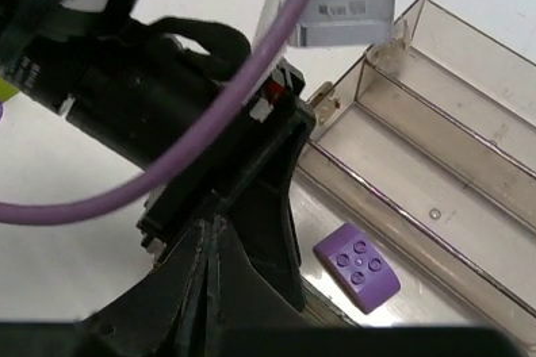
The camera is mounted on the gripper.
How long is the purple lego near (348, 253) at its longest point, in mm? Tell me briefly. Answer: From one end to the other, the purple lego near (348, 253) is roughly 61 millimeters.
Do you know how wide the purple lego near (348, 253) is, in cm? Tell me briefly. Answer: To grasp the purple lego near (348, 253), the gripper must open about 3.6 centimeters.
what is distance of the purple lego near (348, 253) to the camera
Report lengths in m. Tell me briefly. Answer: The purple lego near (348, 253) has a depth from the camera of 0.383 meters.
